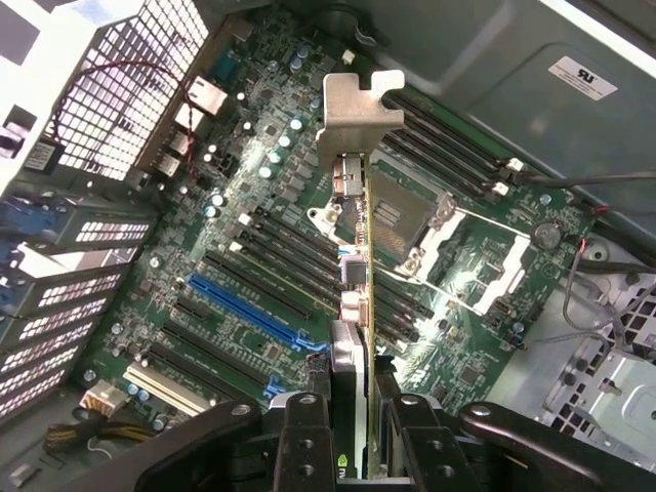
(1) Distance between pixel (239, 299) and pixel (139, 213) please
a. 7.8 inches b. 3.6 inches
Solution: b
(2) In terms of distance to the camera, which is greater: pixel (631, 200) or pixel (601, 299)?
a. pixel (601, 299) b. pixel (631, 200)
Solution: a
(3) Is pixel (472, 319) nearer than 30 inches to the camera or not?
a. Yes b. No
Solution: a
